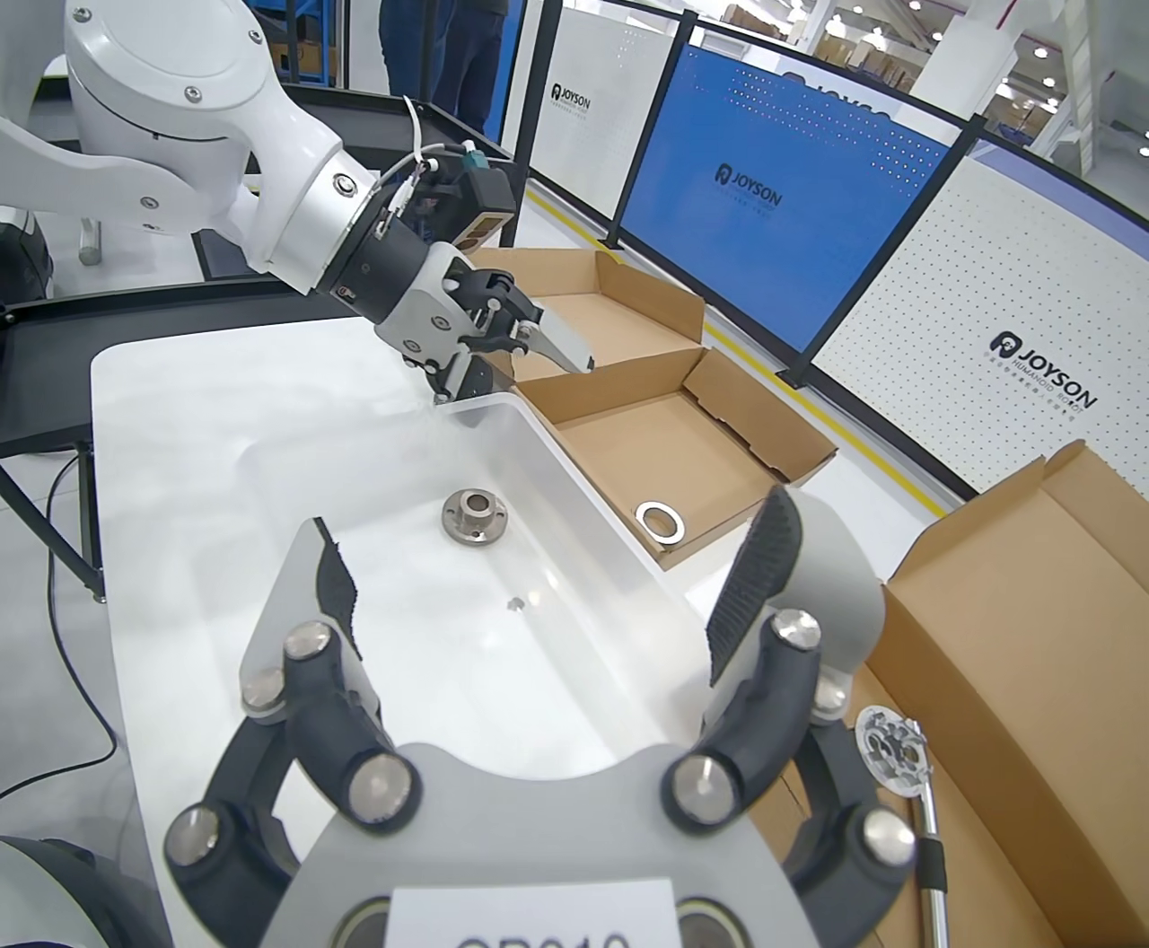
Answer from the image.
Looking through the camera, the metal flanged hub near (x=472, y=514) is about 14 inches away.
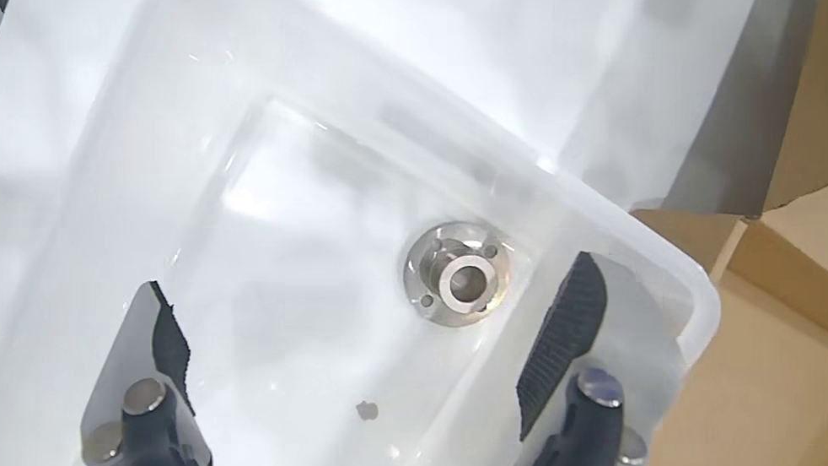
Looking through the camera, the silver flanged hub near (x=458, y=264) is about 9 inches away.
